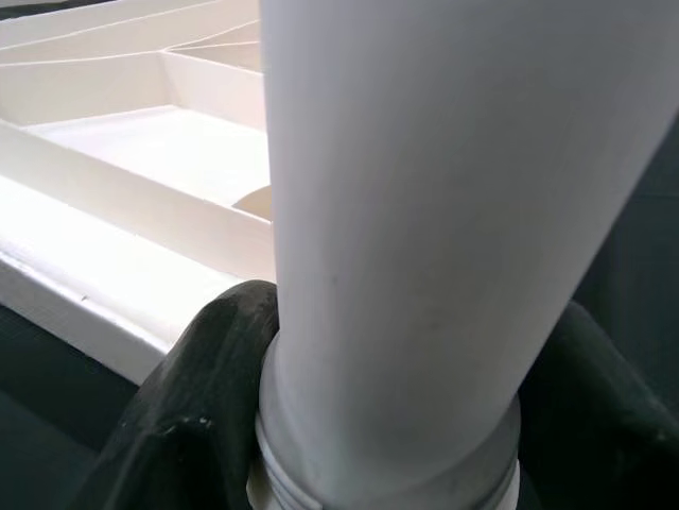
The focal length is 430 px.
How far away from the viewer does the leg located at [424, 213] sit?
A: 49 mm
B: 313 mm
C: 168 mm
D: 91 mm
A
What's the depth to point [377, 193]?
A: 144 mm
B: 71 mm
C: 49 mm
D: 101 mm
C
What is the distance between the camera and point [504, 235]?
A: 235 mm
B: 50 mm
C: 140 mm
D: 84 mm
B
Estimate depth: point [442, 235].
A: 50 mm
B: 231 mm
C: 107 mm
D: 23 mm
A
Is point [168, 252] in excess of 82 mm from the lens?
A: No
B: Yes
B
whats closer to the camera point [282, 489] or point [28, 188]
A: point [28, 188]
B: point [282, 489]
B
How far away does point [578, 106] sit from the point where this was shot?
A: 43 mm
B: 76 mm
A
